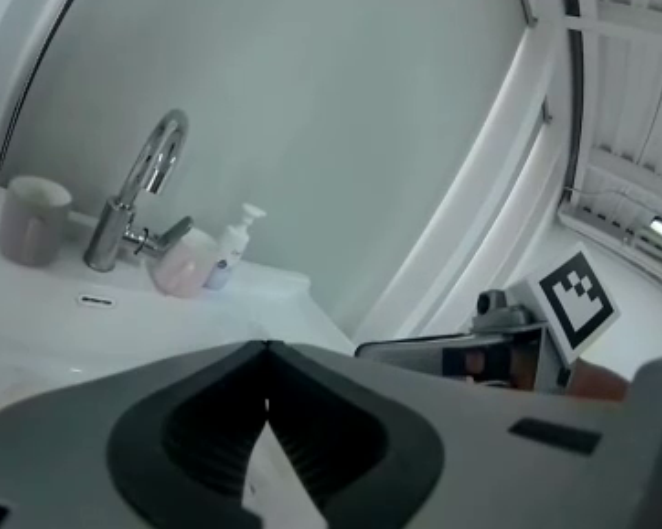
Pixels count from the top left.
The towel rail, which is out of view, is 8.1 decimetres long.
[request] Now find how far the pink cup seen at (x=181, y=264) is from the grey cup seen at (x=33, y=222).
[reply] 21 cm
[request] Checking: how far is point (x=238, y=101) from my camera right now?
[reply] 49 cm
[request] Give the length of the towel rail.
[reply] 8.1 decimetres
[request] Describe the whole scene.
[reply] A dark gripper reaches toward a white sink with a curved chrome faucet, two cups and a white pump bottle beside it. On the right, a phone-like device and a white block with a black-and-white square marker are visible. A pale wall fills the background, with a white beamed ceiling at the upper right.
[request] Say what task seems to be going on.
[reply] Possibly handling cups at a sink
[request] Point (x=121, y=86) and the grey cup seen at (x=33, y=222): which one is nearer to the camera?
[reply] the grey cup seen at (x=33, y=222)
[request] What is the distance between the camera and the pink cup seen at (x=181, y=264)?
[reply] 36 cm
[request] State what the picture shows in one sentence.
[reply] The picture shows a close-up view over a dark gripper of a white sink area with a chrome faucet, cups and a pump bottle.
